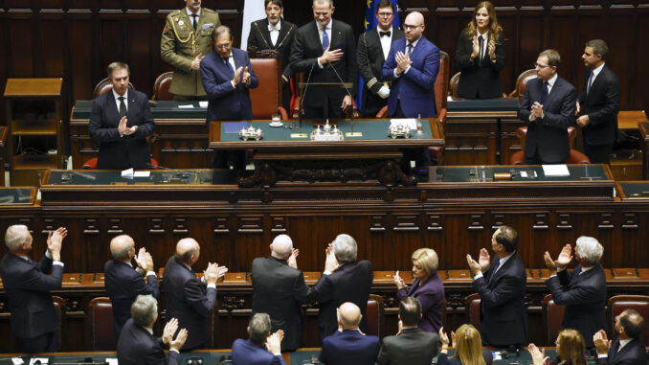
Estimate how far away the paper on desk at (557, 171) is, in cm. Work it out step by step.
Edges: (543, 170), (569, 170)
Real span ≈ 21.5 cm
Span in the image = 569 − 543 = 26 px
Focal length ≈ 2200 px
Distance from the camera = focal length × real span ÷ span in the image = 2200 × 21.5 ÷ 26 = 1819.2 cm
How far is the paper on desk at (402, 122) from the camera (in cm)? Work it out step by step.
Edges: (390, 124), (417, 124)
Real span ≈ 22.9 cm
Span in the image = 417 − 390 = 27 px
Distance from the camera = focal length × real span ÷ span in the image = 2200 × 22.9 ÷ 27 = 1865.9 cm
